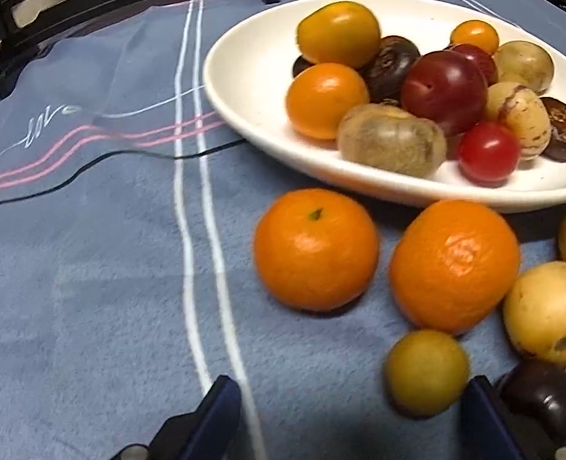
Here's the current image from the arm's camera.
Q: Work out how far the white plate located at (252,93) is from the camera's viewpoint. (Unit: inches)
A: 8.4 in
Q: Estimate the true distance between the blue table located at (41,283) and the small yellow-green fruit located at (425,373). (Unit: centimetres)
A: 17.0 cm
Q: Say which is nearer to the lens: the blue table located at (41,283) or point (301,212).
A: point (301,212)
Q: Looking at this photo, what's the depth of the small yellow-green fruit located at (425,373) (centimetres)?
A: 9.6 cm
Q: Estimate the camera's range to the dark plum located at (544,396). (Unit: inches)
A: 3.3 in
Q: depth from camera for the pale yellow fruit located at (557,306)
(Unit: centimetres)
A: 9.3 cm
